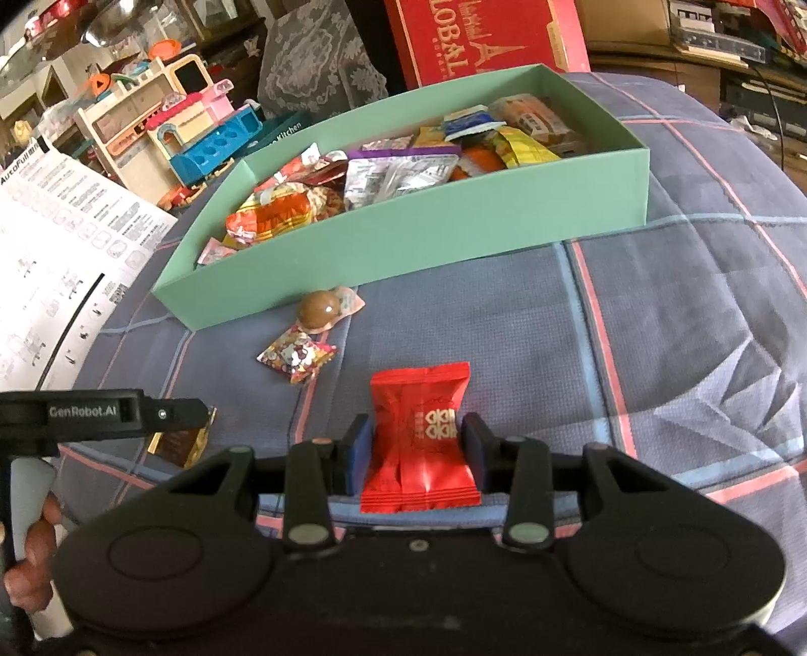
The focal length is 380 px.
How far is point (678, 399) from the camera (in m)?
0.139
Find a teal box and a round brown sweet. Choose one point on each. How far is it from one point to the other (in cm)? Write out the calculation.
Teal box: at (589, 194), depth ≈ 19.6 cm
Round brown sweet: at (318, 311), depth ≈ 24.1 cm
Offset across the image ≈ 18.2 cm
Depth offset = 24.1 - 19.6 = 4.5 cm
Distance = √(offset across the image² + depth offset²) = √(18.2² + 4.5²) = 18.7 cm
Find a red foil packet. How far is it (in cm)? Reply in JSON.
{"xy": [418, 470], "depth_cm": 12.8}
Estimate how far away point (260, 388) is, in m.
0.229
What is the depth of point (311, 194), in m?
0.280
